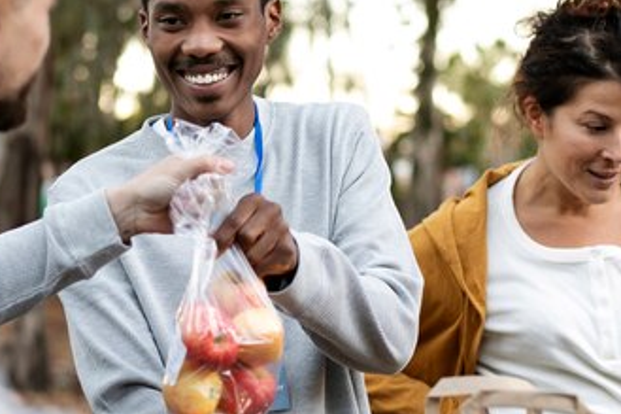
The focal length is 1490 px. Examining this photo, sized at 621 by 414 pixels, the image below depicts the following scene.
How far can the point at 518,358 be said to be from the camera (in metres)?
3.63

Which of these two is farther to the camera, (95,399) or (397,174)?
(397,174)

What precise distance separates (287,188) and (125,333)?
460 millimetres

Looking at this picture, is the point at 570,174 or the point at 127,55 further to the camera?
the point at 127,55

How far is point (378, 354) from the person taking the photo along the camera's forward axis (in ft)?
9.12

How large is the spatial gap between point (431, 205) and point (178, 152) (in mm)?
19698

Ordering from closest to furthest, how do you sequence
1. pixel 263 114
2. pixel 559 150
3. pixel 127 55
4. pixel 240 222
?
pixel 240 222
pixel 263 114
pixel 559 150
pixel 127 55

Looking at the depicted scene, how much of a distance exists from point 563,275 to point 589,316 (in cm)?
13

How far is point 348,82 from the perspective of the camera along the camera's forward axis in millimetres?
25500

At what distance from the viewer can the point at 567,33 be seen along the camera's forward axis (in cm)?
384

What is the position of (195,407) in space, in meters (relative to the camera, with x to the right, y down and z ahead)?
(-0.19, 0.33, 2.43)

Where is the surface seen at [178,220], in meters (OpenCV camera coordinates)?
(-0.22, 0.02, 2.47)

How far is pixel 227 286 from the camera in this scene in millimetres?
2496

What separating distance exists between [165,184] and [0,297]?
14.5 inches

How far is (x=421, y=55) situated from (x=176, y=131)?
18.4 meters

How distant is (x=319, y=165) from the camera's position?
309cm

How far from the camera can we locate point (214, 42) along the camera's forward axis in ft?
10.1

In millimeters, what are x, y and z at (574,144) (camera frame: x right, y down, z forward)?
(648, -154, 3720)

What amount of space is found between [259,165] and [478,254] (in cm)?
82

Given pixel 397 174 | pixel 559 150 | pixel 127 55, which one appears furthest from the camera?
pixel 397 174

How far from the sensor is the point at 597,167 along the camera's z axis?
12.1 feet

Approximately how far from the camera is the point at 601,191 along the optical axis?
3.71 meters

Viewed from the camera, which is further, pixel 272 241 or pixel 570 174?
pixel 570 174
